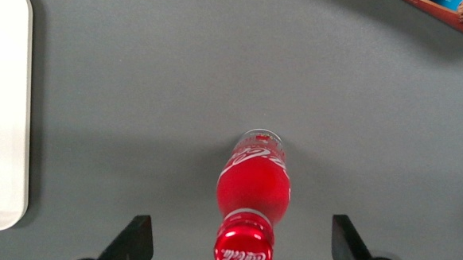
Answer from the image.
The forward offset of the bottle @ <254, 194> from the gripper's fingertips along the gripper's pointing direction is 3cm.
